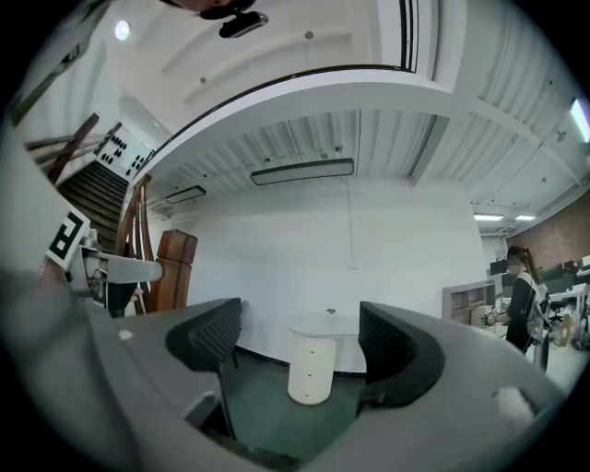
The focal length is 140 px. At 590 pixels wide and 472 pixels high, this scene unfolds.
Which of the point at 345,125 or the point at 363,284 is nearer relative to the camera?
the point at 345,125

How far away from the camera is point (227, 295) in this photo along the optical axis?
1.77 m

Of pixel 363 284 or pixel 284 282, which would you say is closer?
pixel 363 284

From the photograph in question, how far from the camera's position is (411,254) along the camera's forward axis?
4.359 ft

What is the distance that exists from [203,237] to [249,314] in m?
1.64

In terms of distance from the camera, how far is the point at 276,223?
193.9 cm

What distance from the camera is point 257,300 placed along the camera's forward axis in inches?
64.24

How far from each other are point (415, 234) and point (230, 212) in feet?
9.05

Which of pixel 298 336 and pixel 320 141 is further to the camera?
pixel 320 141

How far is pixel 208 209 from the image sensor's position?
98.18 inches

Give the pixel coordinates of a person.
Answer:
(522, 295)

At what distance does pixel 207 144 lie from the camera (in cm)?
116.4

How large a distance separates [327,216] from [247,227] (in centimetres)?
120.3

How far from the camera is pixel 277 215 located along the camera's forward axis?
1980 millimetres

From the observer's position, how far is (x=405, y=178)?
1.64m

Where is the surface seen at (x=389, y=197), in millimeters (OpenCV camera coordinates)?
(1214, -483, 1618)

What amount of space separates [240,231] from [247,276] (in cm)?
70.5

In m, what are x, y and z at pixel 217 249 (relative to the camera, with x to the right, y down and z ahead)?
(-1.326, 0.251, 2.085)
